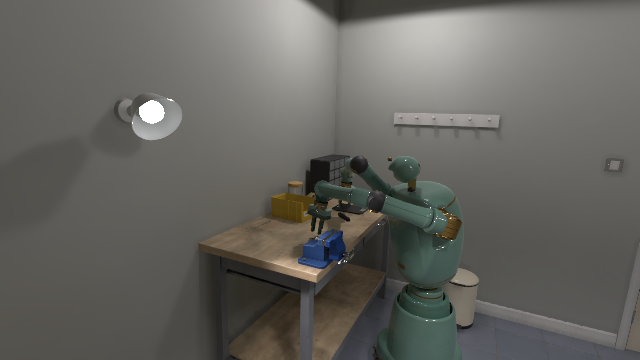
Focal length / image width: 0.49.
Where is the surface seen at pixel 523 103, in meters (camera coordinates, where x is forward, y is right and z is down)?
(2.230, 1.398, -0.526)

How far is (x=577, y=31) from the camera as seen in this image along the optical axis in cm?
204.2

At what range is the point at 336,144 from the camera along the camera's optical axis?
2.901 m

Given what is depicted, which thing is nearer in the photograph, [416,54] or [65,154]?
[65,154]

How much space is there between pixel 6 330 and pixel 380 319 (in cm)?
213.5

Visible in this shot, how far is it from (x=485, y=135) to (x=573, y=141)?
52.2 centimetres

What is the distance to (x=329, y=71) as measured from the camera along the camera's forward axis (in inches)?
104.72

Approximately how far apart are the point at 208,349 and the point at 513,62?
2.611 meters

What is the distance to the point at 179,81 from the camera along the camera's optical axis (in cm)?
138.1

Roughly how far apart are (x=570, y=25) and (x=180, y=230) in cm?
259.0

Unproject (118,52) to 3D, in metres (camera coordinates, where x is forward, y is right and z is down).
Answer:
(1.143, -0.710, -0.449)

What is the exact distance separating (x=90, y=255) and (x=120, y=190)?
244mm

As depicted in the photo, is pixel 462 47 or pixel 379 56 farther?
pixel 379 56

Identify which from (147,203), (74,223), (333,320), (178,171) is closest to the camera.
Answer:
(74,223)

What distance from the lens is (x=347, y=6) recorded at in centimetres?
265.7

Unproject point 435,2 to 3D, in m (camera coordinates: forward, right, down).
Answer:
(2.368, 0.843, -1.295)

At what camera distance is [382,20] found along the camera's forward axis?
255.3cm

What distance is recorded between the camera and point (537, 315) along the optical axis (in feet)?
7.865

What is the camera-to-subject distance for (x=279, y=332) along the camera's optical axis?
6.255ft

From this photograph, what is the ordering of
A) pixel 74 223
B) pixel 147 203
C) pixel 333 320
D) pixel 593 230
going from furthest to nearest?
pixel 593 230 → pixel 333 320 → pixel 147 203 → pixel 74 223

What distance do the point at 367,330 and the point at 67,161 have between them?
206.8 cm

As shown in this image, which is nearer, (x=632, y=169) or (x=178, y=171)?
(x=178, y=171)

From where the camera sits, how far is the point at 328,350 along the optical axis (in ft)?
5.812
